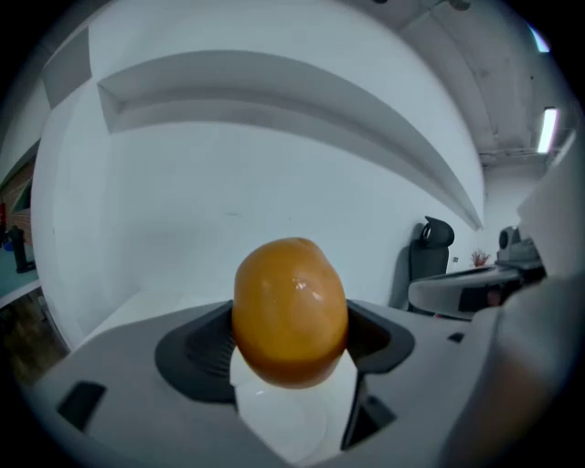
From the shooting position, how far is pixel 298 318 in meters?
0.049

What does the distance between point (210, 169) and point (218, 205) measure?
0.108m

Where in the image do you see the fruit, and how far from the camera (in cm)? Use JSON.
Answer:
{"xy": [290, 315], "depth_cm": 4.8}

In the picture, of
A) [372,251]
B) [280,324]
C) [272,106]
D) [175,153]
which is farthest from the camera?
[372,251]

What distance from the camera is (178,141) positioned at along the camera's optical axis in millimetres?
298

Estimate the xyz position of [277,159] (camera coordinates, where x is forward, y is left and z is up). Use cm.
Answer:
(39.3, 5.1, 22.8)

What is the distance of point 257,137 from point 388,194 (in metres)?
0.582

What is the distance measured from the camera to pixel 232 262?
1.298ft

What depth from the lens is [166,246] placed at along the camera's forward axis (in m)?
0.331

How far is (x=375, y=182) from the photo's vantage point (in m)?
0.511

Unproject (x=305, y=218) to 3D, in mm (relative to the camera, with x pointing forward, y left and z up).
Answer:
(445, -38, 47)

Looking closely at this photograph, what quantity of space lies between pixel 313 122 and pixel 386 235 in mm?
559

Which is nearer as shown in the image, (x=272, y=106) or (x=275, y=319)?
(x=275, y=319)

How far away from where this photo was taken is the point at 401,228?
597 millimetres

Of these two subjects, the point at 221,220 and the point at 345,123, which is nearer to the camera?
the point at 221,220

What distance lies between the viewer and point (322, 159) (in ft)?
1.421

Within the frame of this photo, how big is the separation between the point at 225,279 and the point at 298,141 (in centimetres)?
50.1

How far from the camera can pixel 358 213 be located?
503mm
